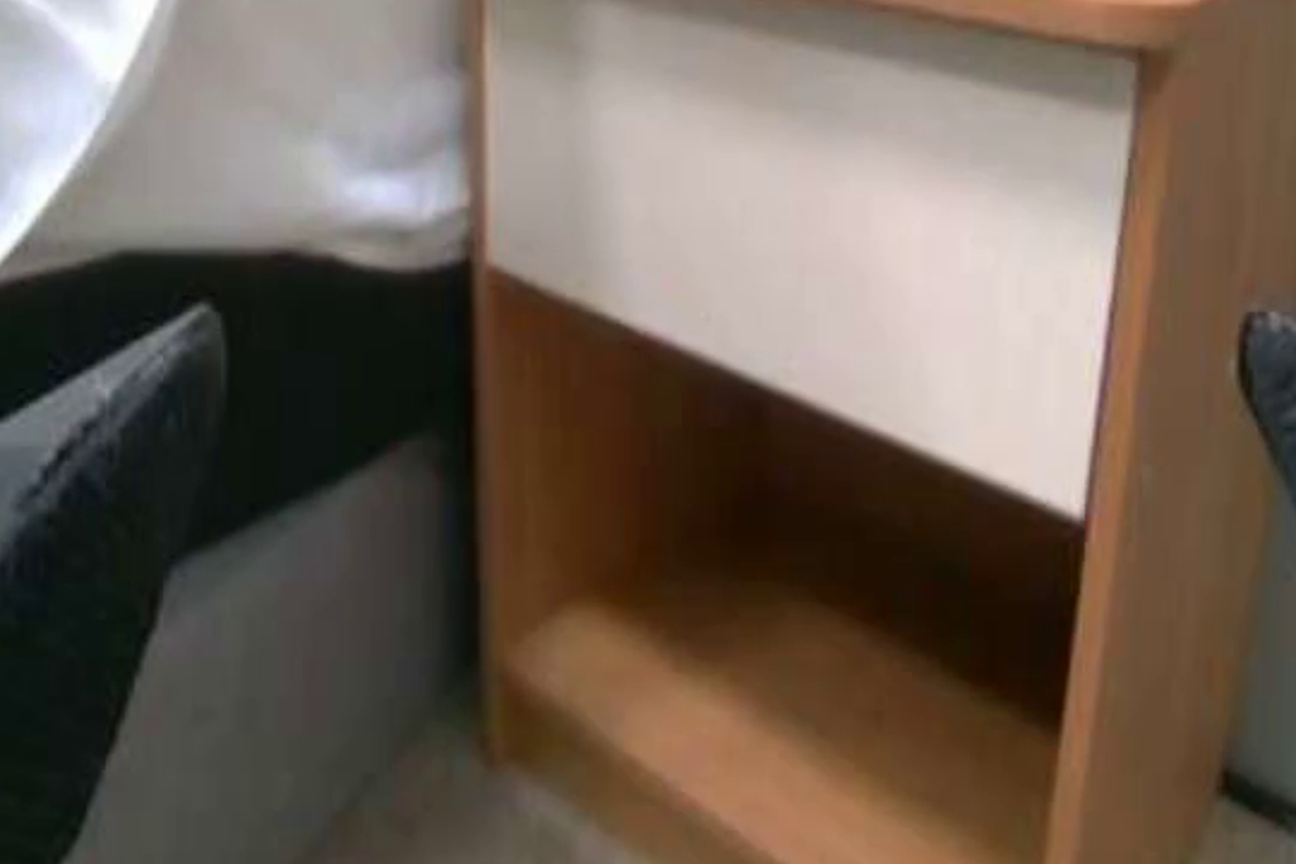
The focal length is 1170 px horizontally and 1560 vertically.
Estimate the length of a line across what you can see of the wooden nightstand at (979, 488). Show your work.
True size ≈ 47.4 cm
Opposite edges: (479, 478), (1266, 494)
Size in pixels = sqrt((1266 - 479)^2 + (494 - 478)^2) = 787 px
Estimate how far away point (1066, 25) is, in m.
0.440
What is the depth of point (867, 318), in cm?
53.7
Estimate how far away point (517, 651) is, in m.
0.795
